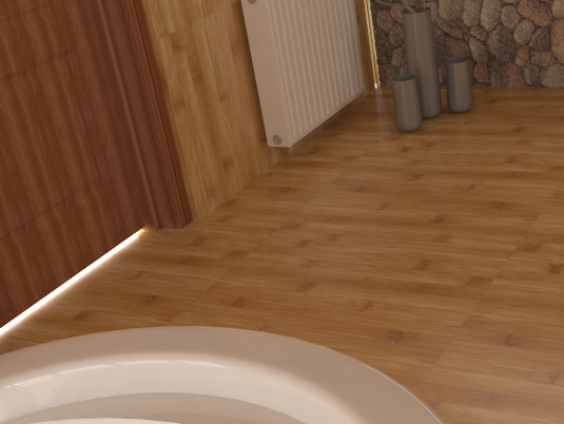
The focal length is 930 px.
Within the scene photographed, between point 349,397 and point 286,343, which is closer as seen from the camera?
point 349,397

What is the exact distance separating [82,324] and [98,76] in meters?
0.84

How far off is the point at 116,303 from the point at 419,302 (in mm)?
944

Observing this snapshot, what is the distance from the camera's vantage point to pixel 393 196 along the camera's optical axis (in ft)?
10.8

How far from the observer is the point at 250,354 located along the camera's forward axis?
1.16 meters

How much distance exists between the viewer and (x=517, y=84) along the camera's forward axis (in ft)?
13.5

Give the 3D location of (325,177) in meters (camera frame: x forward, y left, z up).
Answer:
(3.56, -0.16, 0.13)

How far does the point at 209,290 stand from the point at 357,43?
5.30 ft

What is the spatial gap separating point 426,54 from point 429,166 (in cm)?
60

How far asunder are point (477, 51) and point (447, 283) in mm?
1805

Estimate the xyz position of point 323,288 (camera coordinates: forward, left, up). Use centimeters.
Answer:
(276, -12, -23)

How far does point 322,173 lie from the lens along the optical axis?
11.8 feet

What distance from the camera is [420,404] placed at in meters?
1.01

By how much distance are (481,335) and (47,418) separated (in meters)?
1.42

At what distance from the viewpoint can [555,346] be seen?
2273 mm

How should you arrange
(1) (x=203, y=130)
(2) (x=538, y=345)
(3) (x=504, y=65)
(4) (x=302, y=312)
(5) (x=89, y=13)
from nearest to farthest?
(2) (x=538, y=345) → (4) (x=302, y=312) → (5) (x=89, y=13) → (1) (x=203, y=130) → (3) (x=504, y=65)

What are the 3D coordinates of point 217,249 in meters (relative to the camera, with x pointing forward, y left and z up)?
(3.13, 0.21, -0.13)

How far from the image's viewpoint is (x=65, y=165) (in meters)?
3.02

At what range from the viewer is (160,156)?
3.24 meters

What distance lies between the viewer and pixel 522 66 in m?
4.08

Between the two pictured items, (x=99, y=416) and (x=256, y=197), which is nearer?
(x=99, y=416)

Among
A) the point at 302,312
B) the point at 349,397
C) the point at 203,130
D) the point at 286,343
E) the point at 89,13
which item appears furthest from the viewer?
the point at 203,130

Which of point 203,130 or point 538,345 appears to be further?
point 203,130
